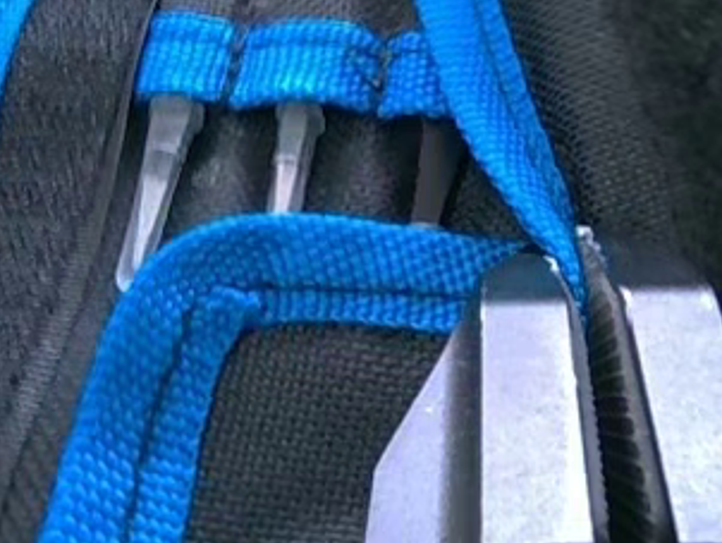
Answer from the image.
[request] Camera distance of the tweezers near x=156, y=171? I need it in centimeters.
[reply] Close to 11.6 centimeters.
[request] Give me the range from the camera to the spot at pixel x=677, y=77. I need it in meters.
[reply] Somewhere near 0.101 meters.
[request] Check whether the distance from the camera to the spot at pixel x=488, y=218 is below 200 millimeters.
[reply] Yes.
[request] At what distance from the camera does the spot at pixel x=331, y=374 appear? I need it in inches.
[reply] Its depth is about 4.0 inches.
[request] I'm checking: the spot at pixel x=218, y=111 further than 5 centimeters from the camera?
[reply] Yes.
